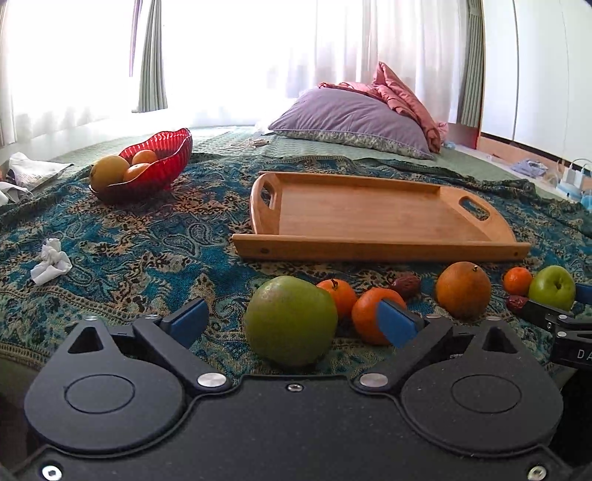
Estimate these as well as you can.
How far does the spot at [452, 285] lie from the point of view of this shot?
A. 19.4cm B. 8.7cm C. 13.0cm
A
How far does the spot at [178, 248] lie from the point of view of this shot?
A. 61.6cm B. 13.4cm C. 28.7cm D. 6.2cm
C
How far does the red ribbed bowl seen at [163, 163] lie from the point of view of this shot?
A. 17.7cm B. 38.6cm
B
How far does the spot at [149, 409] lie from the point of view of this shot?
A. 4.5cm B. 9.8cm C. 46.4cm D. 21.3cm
A
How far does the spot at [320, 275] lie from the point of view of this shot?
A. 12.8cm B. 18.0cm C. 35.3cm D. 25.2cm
D
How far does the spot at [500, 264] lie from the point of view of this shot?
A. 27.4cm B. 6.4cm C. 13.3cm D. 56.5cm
A
